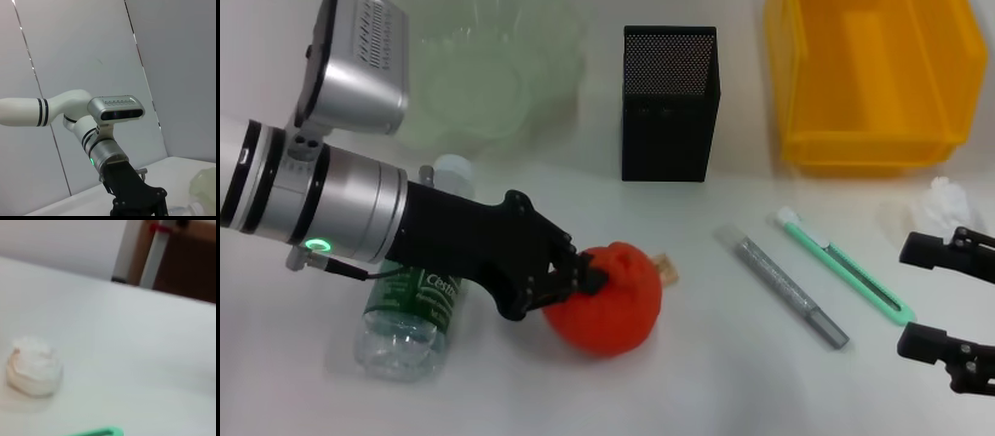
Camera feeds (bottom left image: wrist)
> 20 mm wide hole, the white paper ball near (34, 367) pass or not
No.
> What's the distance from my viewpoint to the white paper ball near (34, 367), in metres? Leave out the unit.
0.442
